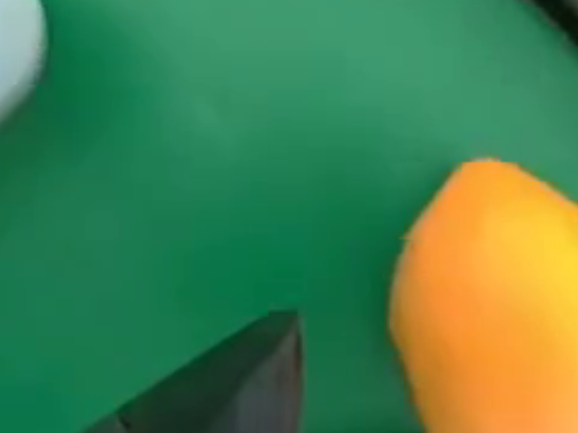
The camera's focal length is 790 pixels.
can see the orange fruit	Y
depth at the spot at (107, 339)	207 mm
